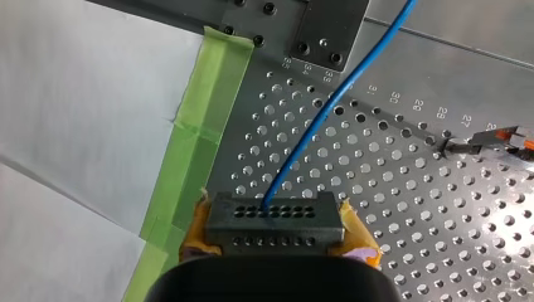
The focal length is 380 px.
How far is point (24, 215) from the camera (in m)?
0.420
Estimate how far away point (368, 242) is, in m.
0.116
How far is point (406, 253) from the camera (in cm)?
32.8
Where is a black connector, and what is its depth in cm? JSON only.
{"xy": [275, 218], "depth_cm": 11.7}
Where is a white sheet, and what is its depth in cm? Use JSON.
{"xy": [81, 126], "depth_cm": 39.8}
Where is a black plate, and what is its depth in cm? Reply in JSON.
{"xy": [328, 28], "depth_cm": 33.3}
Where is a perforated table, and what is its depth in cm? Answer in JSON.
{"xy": [392, 208], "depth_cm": 32.9}
